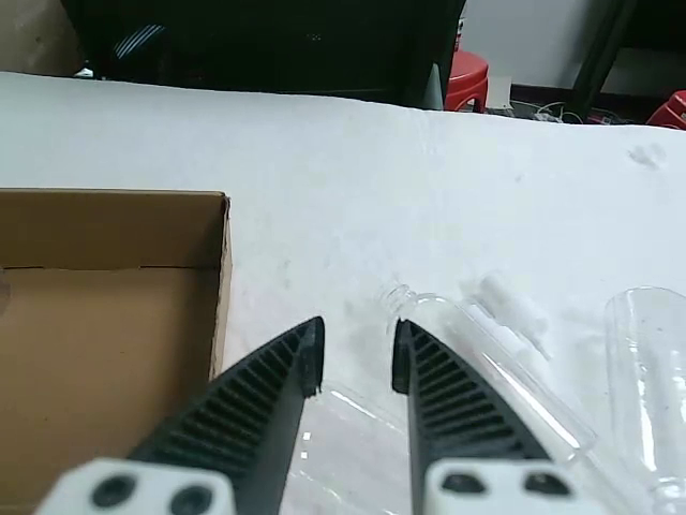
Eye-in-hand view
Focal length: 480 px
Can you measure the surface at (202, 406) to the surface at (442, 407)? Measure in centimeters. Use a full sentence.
The surface at (202, 406) and the surface at (442, 407) sit about 4.9 centimeters from each other.
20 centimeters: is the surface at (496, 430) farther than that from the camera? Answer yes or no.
No
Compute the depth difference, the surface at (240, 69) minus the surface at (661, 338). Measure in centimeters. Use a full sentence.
The surface at (240, 69) is farther from the camera than the surface at (661, 338) by 36.7 centimeters.
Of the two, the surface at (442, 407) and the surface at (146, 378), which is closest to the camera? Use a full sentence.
The surface at (442, 407) and the surface at (146, 378) differ in depth, and the closer of them is the surface at (442, 407).
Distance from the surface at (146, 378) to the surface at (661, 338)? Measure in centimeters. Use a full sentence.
From the surface at (661, 338) to the surface at (146, 378) it is 27.4 centimeters.
